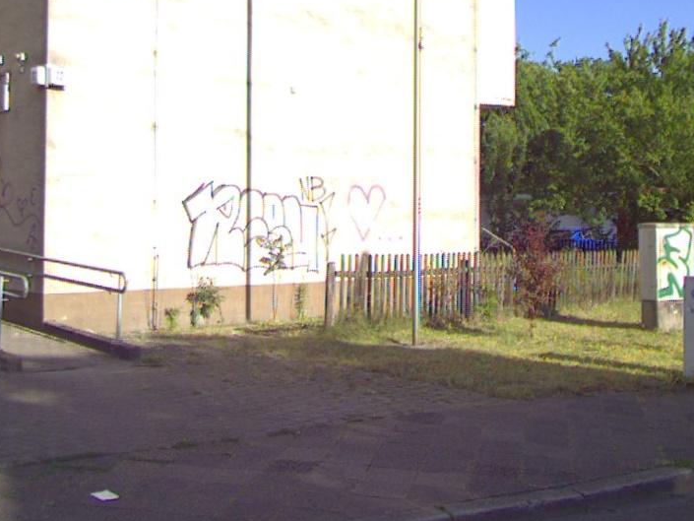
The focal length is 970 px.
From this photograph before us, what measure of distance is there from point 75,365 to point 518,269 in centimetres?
533

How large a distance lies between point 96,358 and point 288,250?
4880mm

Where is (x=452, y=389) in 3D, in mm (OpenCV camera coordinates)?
(907, 1071, 8586)

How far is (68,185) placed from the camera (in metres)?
11.8

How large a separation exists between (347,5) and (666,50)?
24.7ft

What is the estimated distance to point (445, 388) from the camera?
8.51 metres

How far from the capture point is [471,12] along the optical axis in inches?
681

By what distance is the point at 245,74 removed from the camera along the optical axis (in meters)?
13.7

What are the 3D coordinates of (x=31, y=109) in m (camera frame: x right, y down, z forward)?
(-3.88, -1.78, 11.66)

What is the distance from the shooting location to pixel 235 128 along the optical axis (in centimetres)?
1366

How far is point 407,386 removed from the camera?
8.58 metres

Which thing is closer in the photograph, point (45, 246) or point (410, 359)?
point (410, 359)

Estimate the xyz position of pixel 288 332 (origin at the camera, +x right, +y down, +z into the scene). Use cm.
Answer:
(-71, 82, 1169)

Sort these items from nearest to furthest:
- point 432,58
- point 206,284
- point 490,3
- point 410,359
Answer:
point 410,359 < point 206,284 < point 432,58 < point 490,3

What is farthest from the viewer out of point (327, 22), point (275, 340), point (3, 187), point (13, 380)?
point (327, 22)

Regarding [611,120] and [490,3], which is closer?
[490,3]

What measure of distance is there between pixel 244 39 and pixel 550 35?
156 ft

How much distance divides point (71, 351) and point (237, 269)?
3902 millimetres

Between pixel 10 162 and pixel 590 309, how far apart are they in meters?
8.56

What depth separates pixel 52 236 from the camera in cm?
1170

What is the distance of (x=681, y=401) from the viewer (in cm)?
828

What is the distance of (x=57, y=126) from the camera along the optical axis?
11.7m

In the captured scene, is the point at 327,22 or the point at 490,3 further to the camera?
the point at 490,3
